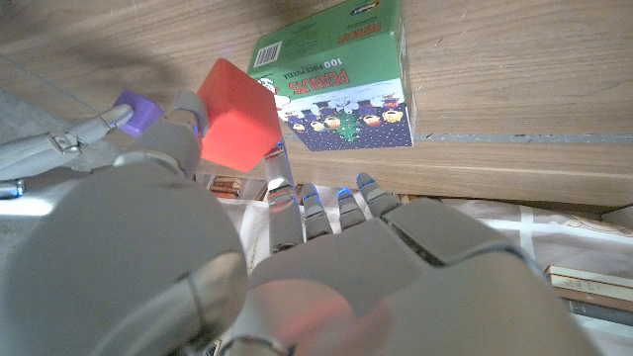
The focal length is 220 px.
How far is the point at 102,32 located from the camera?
0.29 m

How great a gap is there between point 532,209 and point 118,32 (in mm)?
760

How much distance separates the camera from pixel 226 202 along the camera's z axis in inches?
30.66

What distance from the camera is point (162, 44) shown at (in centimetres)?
29.1

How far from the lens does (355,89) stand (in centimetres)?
21.5

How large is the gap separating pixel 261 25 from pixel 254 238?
22.41 inches

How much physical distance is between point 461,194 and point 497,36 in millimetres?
380

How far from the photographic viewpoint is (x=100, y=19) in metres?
0.28

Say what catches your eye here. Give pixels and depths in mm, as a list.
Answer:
- package (340, 84): 214 mm
- red block (237, 112): 127 mm

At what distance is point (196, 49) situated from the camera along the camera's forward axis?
0.941ft

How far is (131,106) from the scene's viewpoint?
0.26 meters

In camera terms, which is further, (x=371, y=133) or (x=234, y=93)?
(x=371, y=133)

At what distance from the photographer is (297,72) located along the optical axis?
21.3cm

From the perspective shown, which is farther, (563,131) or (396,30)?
(563,131)

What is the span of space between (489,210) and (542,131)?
246mm

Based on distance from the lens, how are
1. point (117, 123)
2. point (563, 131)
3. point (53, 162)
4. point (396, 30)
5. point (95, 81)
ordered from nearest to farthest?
1. point (396, 30)
2. point (53, 162)
3. point (117, 123)
4. point (563, 131)
5. point (95, 81)

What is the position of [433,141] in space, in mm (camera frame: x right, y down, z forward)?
(194, -60, 352)

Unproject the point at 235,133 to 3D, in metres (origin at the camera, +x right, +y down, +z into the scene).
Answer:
(-0.046, -0.028, 0.135)
